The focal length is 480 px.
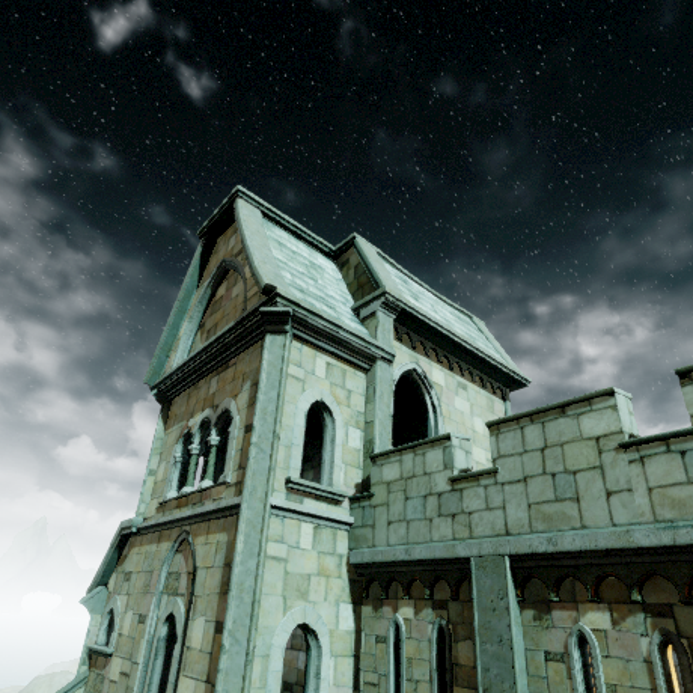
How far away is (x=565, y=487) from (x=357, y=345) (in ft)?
18.6

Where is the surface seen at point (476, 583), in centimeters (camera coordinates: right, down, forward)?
(197, 364, 710)

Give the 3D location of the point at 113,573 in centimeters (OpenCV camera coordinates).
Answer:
(-637, 621, 1236)

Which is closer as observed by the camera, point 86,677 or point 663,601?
point 663,601

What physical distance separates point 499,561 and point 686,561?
232cm

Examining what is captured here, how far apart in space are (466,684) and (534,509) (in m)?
2.82

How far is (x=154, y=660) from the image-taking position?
29.7 ft

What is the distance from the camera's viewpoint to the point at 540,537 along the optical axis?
6.70 metres

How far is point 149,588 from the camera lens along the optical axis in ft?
33.9

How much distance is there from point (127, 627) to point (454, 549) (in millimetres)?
8124

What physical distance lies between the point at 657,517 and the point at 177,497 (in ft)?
30.8

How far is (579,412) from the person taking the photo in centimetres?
710

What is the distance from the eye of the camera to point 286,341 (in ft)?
33.0

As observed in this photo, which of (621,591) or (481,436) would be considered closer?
(621,591)

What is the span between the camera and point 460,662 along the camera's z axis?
7.03m

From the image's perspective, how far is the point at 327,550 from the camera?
908 cm

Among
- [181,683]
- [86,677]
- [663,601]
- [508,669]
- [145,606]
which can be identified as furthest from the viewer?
[86,677]

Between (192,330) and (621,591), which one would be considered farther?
(192,330)

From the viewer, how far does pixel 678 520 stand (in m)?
5.67

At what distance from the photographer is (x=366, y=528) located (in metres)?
9.26

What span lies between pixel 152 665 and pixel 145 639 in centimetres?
66

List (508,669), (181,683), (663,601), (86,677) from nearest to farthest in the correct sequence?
(663,601) < (508,669) < (181,683) < (86,677)

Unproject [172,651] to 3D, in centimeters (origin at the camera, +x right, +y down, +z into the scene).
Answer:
(-362, 635, 929)
